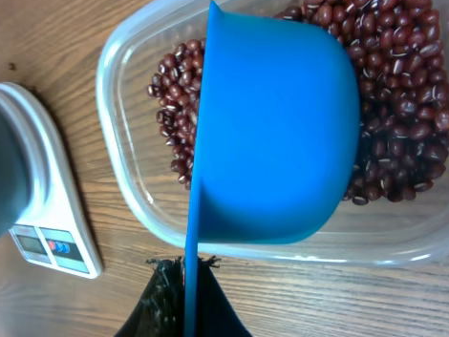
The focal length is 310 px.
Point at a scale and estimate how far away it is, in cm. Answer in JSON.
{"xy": [51, 232], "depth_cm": 33.9}
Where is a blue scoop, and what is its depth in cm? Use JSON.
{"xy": [277, 132], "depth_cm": 9.9}
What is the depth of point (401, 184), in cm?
12.3
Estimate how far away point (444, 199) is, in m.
0.151
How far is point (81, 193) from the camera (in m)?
0.321
